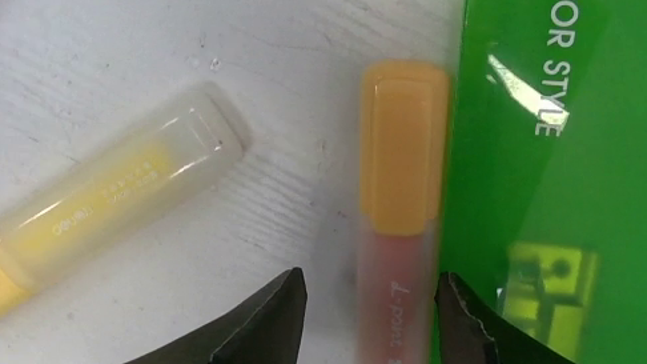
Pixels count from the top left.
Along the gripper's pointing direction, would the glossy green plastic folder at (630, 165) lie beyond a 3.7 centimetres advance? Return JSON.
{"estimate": false}
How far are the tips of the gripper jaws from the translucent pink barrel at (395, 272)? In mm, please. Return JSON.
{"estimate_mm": 9}
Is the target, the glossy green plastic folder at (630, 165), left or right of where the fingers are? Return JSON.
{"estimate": "right"}
